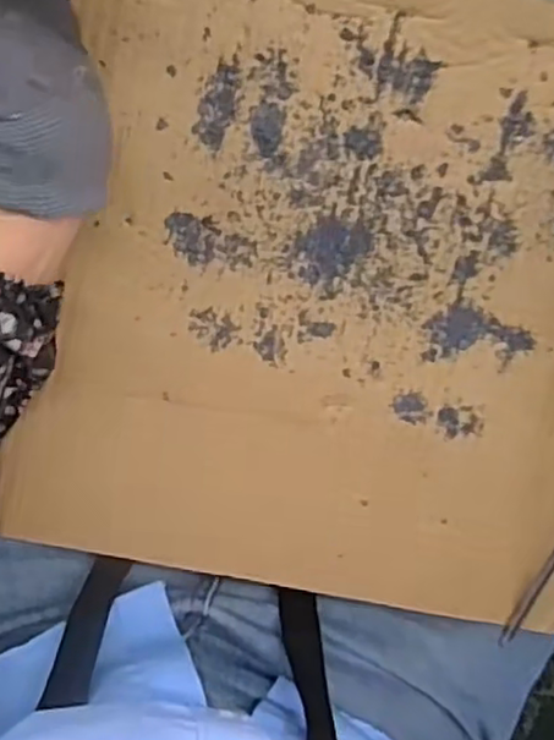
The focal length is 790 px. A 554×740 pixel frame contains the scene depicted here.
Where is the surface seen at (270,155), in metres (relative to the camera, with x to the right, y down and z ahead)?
(-0.003, -0.095, 0.340)

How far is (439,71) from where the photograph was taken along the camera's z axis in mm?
335

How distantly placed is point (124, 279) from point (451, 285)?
0.501ft

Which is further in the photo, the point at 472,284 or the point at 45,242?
the point at 472,284

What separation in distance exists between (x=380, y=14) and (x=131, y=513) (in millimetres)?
255

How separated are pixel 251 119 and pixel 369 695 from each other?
34.9cm

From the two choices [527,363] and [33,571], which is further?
[33,571]

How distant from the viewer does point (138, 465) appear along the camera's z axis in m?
0.380

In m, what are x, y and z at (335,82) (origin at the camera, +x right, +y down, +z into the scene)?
(0.026, -0.126, 0.333)

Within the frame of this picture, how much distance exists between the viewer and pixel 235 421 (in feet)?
1.246

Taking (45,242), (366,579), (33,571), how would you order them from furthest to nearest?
1. (33,571)
2. (366,579)
3. (45,242)

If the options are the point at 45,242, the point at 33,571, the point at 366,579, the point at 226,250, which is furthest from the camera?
the point at 33,571

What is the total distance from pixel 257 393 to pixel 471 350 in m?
0.104

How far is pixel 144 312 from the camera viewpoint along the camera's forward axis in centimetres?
35.9

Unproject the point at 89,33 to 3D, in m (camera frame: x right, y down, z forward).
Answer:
(-0.079, -0.143, 0.315)

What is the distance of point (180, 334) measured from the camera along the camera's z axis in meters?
0.364

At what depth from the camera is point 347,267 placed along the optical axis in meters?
0.364

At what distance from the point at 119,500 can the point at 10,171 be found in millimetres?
178

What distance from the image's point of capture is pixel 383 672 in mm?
506

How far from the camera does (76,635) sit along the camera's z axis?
0.447m

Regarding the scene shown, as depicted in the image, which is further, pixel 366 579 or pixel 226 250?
pixel 366 579

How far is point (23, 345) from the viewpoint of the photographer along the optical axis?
0.957 feet

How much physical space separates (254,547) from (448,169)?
20.1 centimetres
